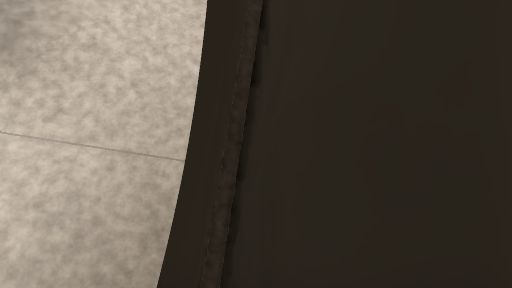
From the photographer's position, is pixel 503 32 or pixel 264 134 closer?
pixel 503 32

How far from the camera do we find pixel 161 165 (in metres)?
1.410

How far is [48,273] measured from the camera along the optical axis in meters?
1.184

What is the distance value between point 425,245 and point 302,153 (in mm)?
197

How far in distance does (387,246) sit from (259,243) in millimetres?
369

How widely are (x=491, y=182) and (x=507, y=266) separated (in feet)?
0.091

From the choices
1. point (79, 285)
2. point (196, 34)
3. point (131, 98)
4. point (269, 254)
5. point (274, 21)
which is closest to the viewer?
point (269, 254)

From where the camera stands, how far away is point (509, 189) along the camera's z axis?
0.081m

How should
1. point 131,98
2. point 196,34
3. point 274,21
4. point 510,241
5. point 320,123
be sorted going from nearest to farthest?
point 510,241 → point 320,123 → point 274,21 → point 131,98 → point 196,34

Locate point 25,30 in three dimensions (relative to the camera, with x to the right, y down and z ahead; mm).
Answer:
(-1438, -708, 1490)

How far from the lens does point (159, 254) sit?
128.6 cm

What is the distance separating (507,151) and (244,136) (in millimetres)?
1281

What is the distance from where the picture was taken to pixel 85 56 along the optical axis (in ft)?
4.953

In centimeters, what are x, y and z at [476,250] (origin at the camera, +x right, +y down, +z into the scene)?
(8.1, 3.9, 8.8)

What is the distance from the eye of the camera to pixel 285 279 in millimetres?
286

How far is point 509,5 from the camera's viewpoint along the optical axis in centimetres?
9.1

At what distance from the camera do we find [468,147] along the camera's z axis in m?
0.097

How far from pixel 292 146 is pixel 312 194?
0.115 metres

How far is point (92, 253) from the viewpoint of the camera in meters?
1.237

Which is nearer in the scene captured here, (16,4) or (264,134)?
(264,134)

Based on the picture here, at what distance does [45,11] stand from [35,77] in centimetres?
47.9

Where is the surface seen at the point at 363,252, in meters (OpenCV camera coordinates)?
(0.068, 0.069, 0.152)

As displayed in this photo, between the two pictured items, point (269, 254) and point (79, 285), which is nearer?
point (269, 254)
